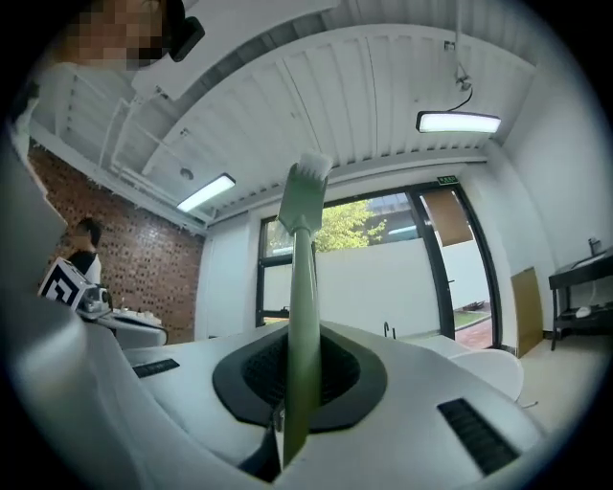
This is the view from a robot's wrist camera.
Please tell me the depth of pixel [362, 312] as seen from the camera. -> 308 centimetres.
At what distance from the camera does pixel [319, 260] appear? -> 390 centimetres.
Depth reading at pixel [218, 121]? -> 225 centimetres.
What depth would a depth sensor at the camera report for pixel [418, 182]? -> 343 centimetres.
